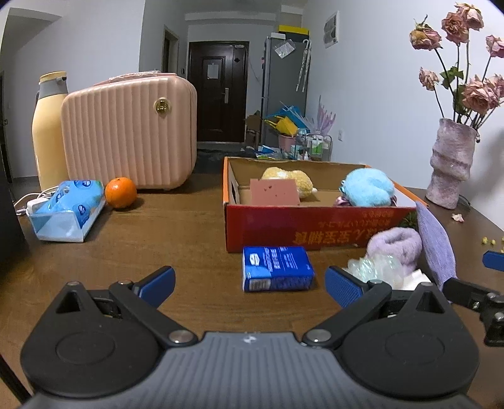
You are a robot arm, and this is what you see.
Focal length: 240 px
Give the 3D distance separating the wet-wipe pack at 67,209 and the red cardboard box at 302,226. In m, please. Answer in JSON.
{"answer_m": 0.333}
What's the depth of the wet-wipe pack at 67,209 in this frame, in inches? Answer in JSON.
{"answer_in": 10.6}
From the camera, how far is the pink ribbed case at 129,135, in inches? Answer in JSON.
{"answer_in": 15.6}
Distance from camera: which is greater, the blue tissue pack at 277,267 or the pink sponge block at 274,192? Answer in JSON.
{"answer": "pink sponge block"}
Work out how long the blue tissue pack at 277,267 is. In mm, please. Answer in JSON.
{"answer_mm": 75}
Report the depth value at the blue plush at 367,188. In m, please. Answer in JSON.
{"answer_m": 0.332}
